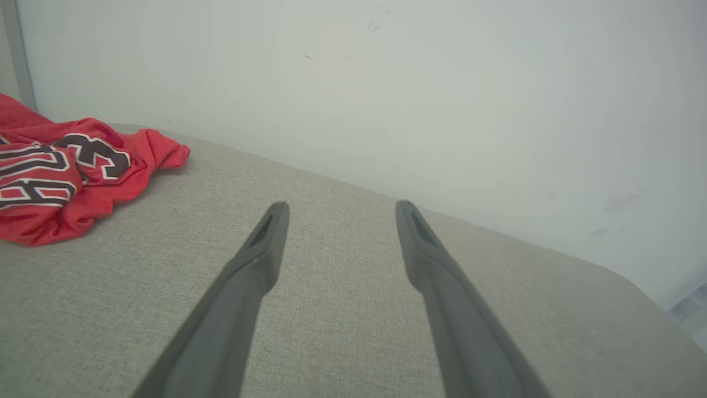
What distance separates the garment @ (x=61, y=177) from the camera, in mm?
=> 223mm
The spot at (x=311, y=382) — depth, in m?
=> 0.197m
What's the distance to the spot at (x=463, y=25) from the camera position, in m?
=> 0.498m
